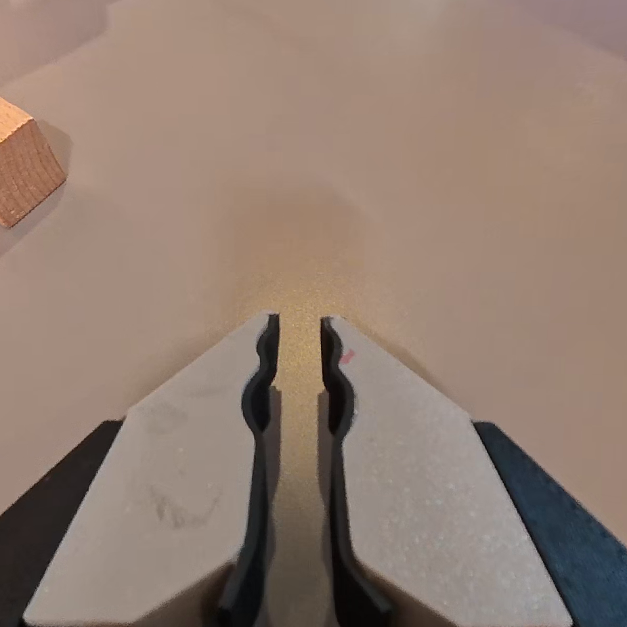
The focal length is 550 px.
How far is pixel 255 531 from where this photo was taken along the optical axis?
0.072 meters

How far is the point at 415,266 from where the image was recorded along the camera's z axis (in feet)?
0.640

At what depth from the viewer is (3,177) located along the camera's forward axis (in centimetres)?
18.5

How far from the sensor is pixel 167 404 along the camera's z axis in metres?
0.097

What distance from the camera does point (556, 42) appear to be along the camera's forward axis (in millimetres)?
253

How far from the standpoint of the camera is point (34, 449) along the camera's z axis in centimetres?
15.9

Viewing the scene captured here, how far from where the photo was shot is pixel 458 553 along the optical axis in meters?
0.070
